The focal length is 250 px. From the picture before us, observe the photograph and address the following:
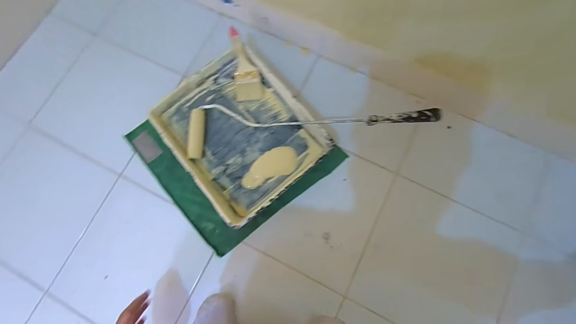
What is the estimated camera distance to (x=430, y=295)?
52.6cm

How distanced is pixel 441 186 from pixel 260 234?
0.420 meters

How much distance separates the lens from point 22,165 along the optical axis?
656mm

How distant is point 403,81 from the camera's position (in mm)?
626

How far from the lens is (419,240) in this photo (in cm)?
56.4

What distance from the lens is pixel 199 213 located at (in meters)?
0.579

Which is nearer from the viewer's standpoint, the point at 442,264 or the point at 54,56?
the point at 442,264

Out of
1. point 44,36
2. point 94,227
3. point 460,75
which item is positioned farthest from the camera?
point 44,36

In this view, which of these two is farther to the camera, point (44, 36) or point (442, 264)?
point (44, 36)

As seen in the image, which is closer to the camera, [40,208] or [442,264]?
[442,264]

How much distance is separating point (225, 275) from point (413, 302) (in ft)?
1.349

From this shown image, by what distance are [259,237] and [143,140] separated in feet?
1.223

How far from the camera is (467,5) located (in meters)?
0.517

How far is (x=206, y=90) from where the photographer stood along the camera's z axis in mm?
603

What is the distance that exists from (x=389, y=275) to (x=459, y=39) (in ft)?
1.777

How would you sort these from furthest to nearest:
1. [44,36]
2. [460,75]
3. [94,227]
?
[44,36]
[94,227]
[460,75]

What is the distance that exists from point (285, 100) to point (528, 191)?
1.919 feet

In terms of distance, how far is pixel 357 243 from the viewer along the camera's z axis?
0.554 m

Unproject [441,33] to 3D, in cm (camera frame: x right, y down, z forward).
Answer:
(34.1, -28.6, 55.5)

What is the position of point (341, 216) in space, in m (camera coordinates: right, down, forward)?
(0.122, 0.124, 0.568)

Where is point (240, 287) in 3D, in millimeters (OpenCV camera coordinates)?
(-104, 275, 545)

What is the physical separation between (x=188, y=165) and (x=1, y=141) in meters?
0.516

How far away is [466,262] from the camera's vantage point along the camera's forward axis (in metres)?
0.526
